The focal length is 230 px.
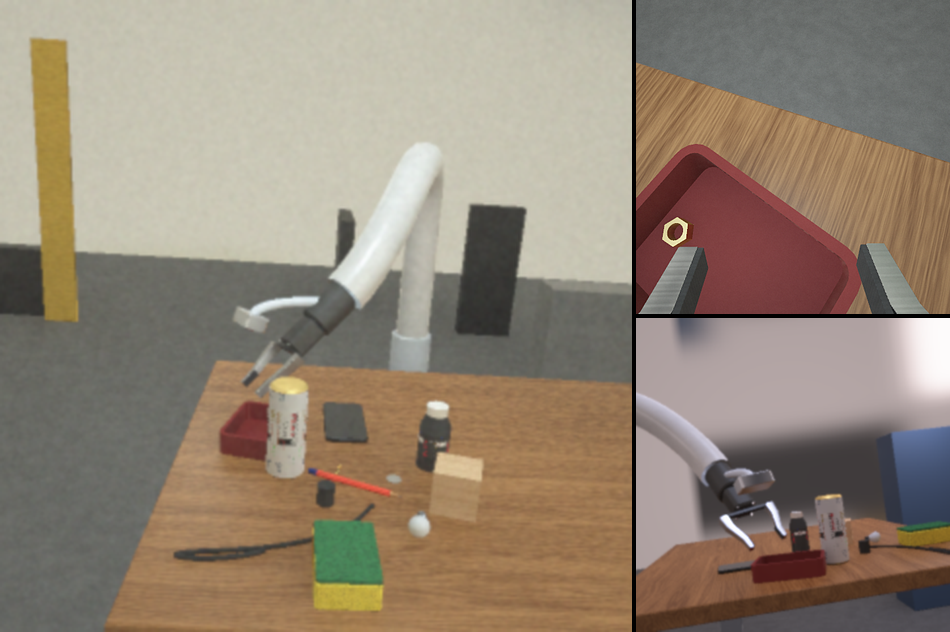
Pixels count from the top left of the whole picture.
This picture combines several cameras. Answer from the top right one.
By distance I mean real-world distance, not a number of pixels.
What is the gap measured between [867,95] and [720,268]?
896mm

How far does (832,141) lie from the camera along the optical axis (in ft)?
0.580

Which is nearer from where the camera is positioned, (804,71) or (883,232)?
(883,232)

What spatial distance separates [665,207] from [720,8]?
4.317 ft

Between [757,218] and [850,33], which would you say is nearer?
[757,218]

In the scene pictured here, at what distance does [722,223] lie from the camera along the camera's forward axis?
15.9 cm

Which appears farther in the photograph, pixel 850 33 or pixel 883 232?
pixel 850 33

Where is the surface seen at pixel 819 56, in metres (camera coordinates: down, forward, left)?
(-0.434, 1.009, -0.117)

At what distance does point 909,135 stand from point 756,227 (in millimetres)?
829

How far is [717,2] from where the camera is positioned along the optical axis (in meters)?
1.195

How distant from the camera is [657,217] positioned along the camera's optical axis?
0.158 meters

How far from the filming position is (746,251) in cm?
15.2

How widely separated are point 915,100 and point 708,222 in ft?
3.068

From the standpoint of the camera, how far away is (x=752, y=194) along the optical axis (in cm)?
16.5

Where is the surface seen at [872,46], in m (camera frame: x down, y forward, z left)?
(-0.472, 1.002, -0.340)

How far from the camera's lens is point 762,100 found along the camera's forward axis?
956 millimetres

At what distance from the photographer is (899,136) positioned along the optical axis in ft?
2.778
